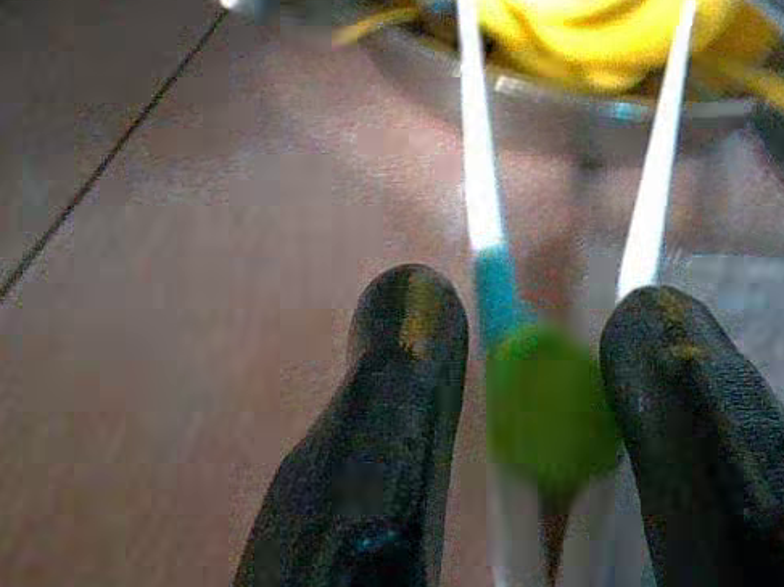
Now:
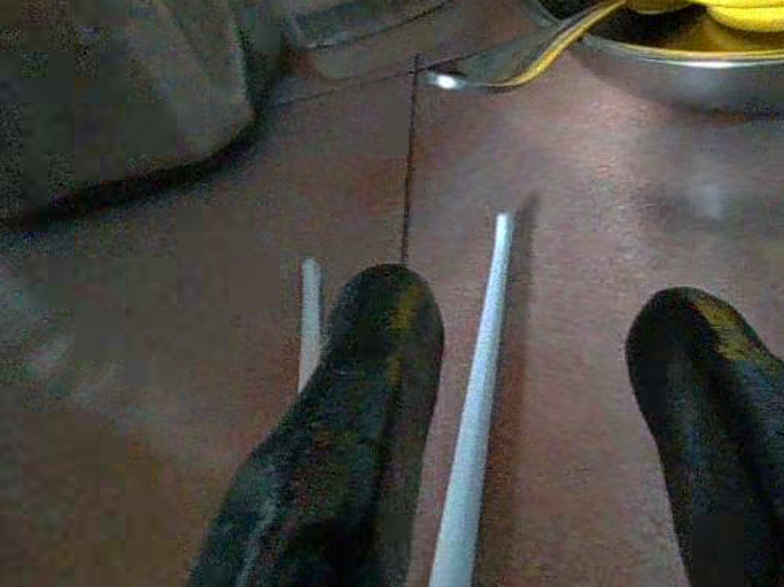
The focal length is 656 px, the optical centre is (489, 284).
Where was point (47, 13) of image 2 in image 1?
out of view
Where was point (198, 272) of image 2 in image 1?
out of view
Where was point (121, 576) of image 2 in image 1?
out of view
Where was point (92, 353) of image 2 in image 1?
out of view
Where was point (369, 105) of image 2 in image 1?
out of view
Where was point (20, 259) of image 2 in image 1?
out of view
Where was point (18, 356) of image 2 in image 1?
out of view
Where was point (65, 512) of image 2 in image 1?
out of view
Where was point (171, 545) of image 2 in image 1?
out of view
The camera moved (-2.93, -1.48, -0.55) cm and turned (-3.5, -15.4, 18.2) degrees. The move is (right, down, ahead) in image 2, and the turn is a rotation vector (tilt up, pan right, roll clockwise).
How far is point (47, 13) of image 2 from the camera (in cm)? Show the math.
In image 1: out of view, so can't triangulate
Estimated depth: about 19.2 cm
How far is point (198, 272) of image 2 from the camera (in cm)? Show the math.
In image 1: out of view, so can't triangulate
Estimated depth: about 20.4 cm
